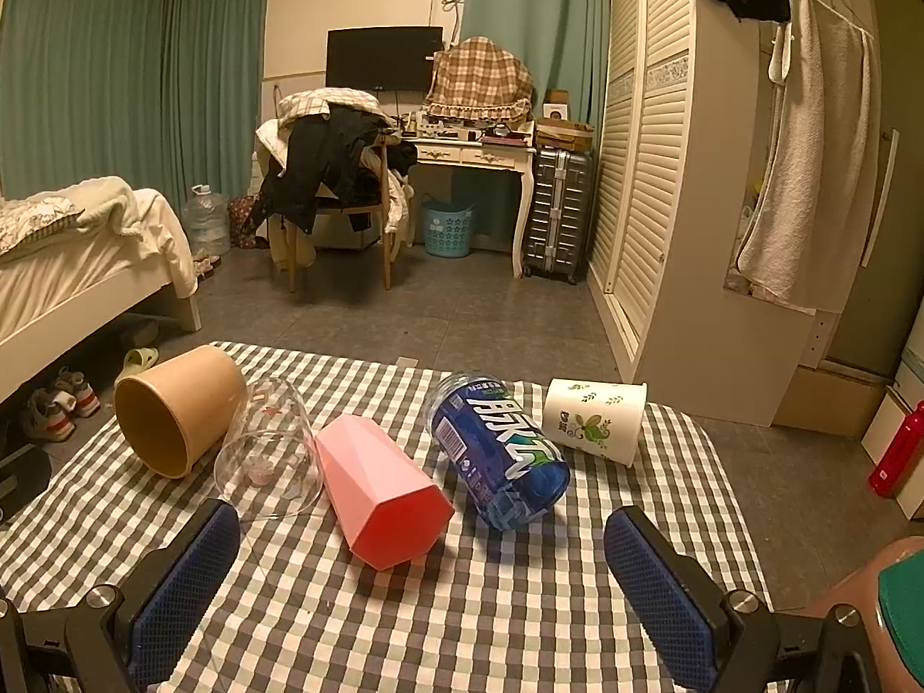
From which side of the photo should a sideways-moving cover start so that the pink faceted cup at (382, 492) stays visible longer than the white leaf-print cup at (595, 420), right or left? -> right
If I put my fingers on the left side of the blue cup at (499, 452), from the camera's view, are they between the blue cup at (499, 452) and the brown paper cup at (179, 410)? -> yes
If someone meant to list the white leaf-print cup at (595, 420) and the brown paper cup at (179, 410) from right to left but mistakenly went left to right, which would they name first, the brown paper cup at (179, 410) or the white leaf-print cup at (595, 420)? -> the brown paper cup
